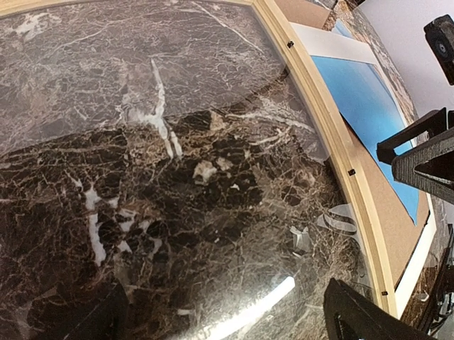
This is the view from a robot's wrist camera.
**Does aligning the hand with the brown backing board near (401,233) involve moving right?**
yes

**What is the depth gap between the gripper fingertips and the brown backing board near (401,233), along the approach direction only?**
I'd say 13.7 cm.

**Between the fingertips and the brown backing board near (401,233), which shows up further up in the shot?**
In the shot, the brown backing board near (401,233) appears further up.

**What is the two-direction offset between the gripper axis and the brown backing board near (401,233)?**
You'd move 23.4 cm right and 9.1 cm down.

